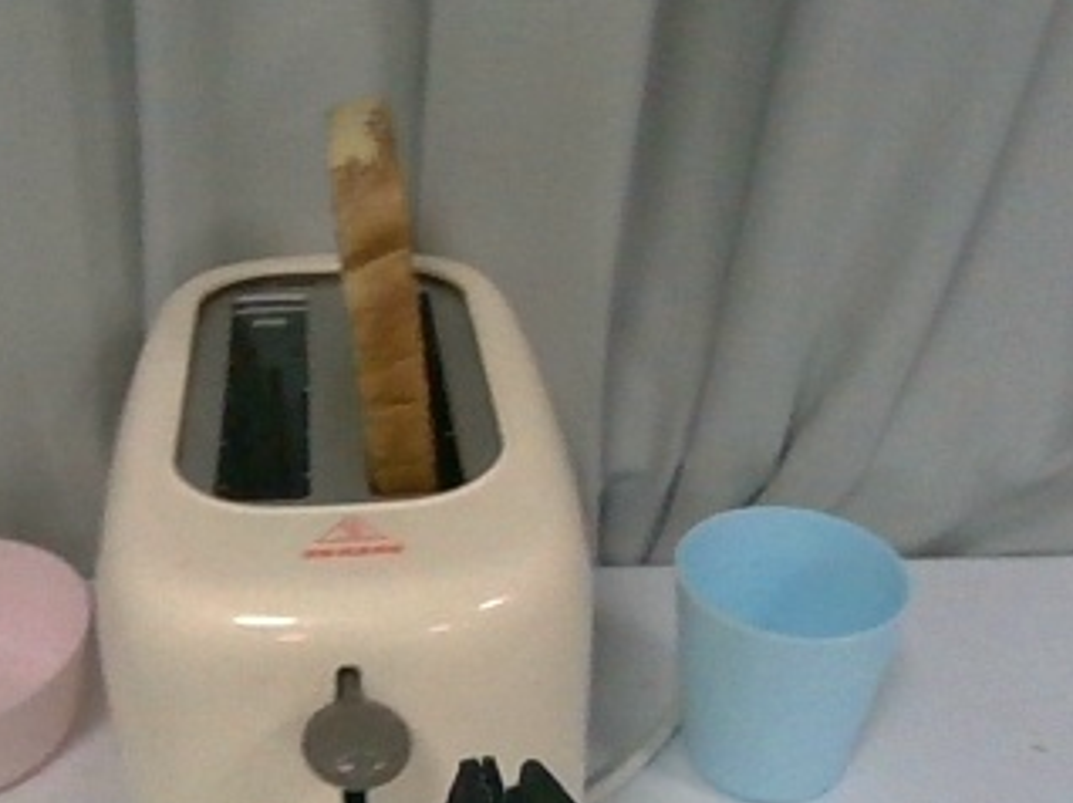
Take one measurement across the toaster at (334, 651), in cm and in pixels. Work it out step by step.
Real size ≈ 12.1 cm
Endpoints: (99, 651), (588, 651)
Size in the image = 588 − 99 = 489 px
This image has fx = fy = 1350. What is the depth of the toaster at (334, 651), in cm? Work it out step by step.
Distance = focal length × real size / size in the image = 1350 × 12.1 / 489 = 33.4 cm
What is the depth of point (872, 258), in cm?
48.2
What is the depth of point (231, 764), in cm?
32.4
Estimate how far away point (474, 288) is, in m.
0.454
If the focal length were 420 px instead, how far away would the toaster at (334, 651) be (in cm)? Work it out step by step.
Distance = focal length × real size / size in the image = 420 × 12.1 / 489 = 10.4 cm
